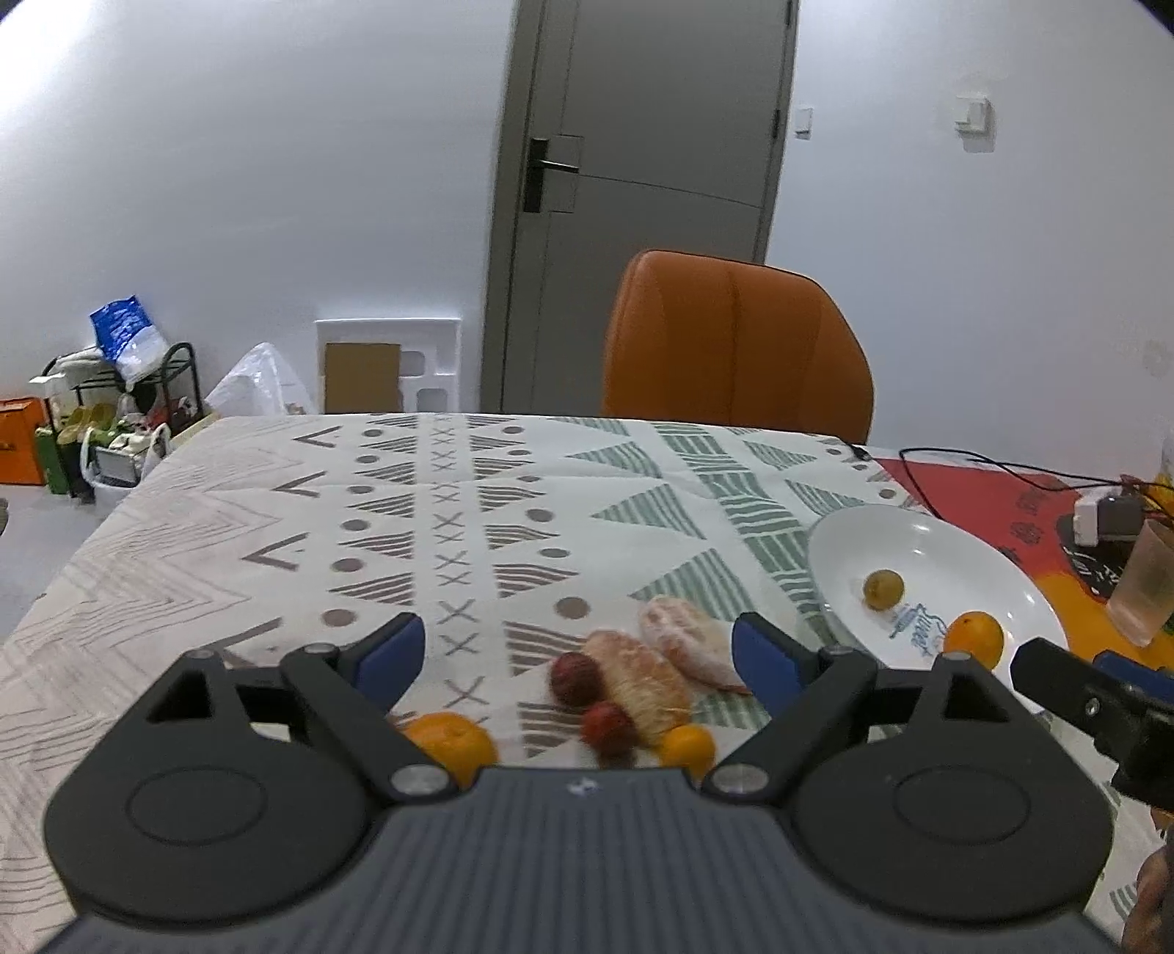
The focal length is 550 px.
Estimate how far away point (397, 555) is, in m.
0.32
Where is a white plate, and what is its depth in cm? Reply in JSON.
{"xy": [952, 574], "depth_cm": 34.1}
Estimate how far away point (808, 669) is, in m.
0.10
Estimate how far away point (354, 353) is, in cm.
154.8
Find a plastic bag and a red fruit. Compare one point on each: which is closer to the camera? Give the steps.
Plastic bag: at (263, 385), depth ≈ 136.2 cm
Red fruit: at (577, 680), depth ≈ 23.7 cm
Compare the depths: 23.7 < 136.2
Answer: red fruit
